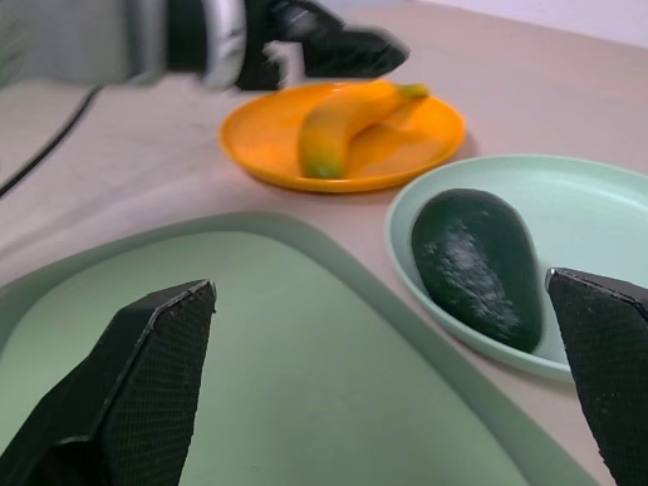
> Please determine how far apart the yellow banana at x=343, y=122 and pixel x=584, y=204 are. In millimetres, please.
181
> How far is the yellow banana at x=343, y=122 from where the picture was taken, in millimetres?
384
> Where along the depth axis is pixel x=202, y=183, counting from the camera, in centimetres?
38.1
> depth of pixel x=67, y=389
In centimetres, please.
6.3
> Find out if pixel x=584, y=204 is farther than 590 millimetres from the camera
no
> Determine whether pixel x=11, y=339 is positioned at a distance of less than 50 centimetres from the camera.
yes
